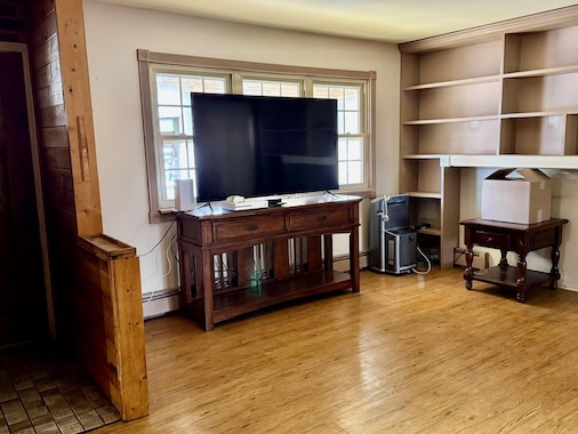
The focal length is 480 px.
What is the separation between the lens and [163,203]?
3.89 meters

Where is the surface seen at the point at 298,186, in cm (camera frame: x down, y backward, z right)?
(-27, -419, 9)

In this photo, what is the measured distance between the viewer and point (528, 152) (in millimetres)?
4452

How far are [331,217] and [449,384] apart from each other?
72.2 inches

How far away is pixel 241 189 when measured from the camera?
152 inches

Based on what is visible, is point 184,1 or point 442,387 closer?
point 442,387

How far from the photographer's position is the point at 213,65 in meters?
3.94

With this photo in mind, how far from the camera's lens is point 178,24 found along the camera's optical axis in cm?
379

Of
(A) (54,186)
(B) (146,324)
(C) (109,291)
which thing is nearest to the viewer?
(C) (109,291)

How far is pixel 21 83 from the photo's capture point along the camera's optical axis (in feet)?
10.8

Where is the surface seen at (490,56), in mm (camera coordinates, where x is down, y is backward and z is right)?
(-1586, -4671, 1993)

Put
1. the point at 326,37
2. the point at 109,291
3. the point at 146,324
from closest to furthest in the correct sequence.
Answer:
the point at 109,291
the point at 146,324
the point at 326,37

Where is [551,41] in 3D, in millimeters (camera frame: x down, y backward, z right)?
(-1555, -4176, 2325)

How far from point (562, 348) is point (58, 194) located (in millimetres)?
3403

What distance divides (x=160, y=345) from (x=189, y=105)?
1901 mm

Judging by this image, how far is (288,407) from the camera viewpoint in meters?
2.52

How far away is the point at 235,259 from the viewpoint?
414 cm

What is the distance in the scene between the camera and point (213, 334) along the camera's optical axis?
3.54m

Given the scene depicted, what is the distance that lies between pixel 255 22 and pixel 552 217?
3.16m

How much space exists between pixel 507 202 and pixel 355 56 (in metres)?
2.07

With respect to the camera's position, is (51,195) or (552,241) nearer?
(51,195)

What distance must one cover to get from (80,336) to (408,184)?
3.79m
